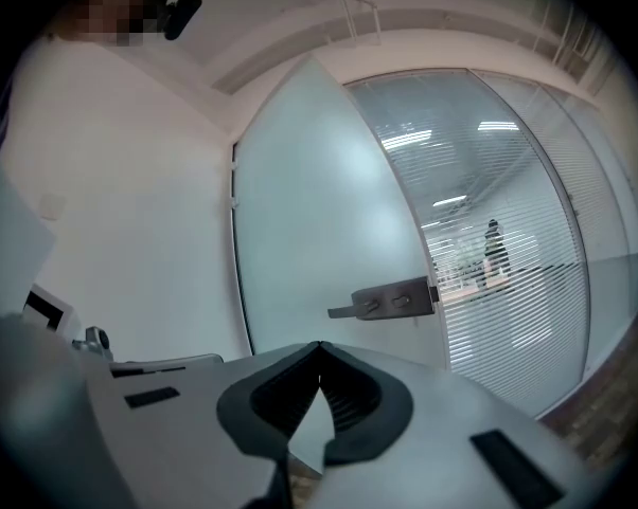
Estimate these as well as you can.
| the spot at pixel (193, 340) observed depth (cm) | 54 |
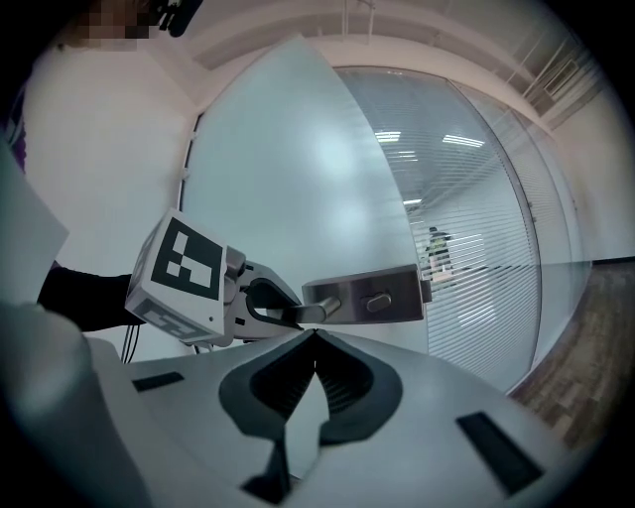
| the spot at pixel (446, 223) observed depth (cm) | 47 |
